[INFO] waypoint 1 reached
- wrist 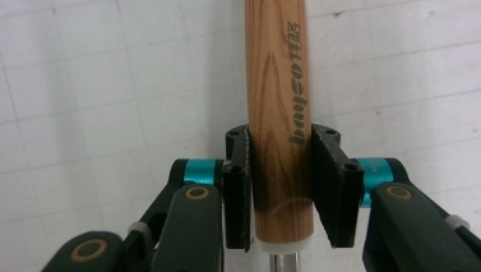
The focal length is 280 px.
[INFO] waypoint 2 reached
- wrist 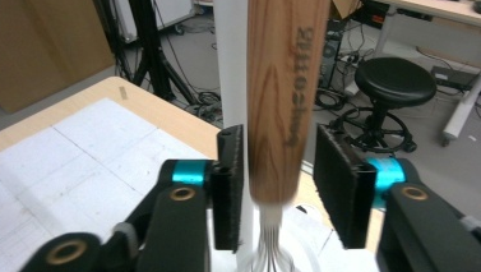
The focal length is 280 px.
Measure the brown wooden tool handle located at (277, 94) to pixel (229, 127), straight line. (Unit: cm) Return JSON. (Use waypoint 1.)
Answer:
{"result_cm": 3}
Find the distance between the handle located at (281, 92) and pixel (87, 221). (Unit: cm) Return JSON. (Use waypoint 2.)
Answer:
{"result_cm": 46}
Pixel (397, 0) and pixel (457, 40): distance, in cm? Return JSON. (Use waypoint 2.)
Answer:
{"result_cm": 63}
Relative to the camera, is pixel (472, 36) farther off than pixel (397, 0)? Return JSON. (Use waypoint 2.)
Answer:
{"result": true}
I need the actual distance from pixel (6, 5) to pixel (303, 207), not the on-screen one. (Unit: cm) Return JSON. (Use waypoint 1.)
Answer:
{"result_cm": 13}
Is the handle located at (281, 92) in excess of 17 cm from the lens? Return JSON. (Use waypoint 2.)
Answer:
{"result": false}
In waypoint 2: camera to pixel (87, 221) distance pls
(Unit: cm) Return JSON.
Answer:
{"result_cm": 44}
